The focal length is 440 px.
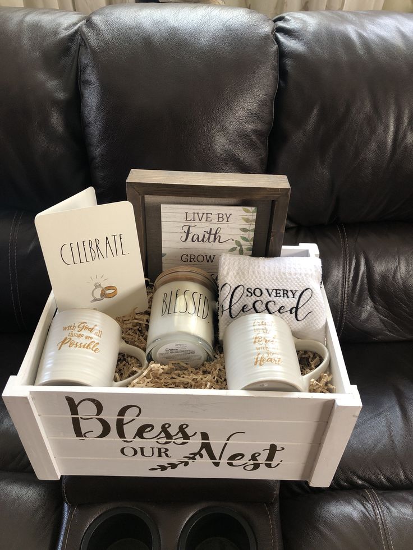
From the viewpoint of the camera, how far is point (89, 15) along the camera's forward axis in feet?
3.51

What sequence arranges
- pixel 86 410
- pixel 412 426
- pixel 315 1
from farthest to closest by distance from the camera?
pixel 315 1
pixel 412 426
pixel 86 410

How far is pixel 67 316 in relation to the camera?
2.28 ft

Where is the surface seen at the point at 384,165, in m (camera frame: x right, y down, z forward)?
(0.43, -0.26, 1.07)

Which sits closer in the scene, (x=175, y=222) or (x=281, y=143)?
(x=175, y=222)

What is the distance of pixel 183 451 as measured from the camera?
2.31 feet

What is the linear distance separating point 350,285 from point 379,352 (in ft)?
0.65

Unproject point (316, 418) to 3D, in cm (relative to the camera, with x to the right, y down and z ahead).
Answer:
(16, 21, 64)

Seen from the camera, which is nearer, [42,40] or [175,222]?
[175,222]

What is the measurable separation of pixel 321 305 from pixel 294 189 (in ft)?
1.38

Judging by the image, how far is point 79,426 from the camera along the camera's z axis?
661 mm

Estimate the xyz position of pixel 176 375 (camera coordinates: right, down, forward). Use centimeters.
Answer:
(-5, 16, 71)

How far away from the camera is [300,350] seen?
2.55ft

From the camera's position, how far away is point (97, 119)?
99 cm

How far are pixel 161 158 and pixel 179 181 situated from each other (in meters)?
0.29

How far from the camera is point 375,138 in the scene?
3.41 ft

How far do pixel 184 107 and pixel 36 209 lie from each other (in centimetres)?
47

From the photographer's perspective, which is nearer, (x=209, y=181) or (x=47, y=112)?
(x=209, y=181)

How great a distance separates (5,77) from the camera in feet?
3.23

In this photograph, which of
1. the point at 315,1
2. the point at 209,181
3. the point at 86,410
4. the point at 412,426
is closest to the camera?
the point at 86,410

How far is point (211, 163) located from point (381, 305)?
58 centimetres

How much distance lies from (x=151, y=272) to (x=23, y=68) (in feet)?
1.83

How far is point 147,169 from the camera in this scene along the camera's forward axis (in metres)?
1.03
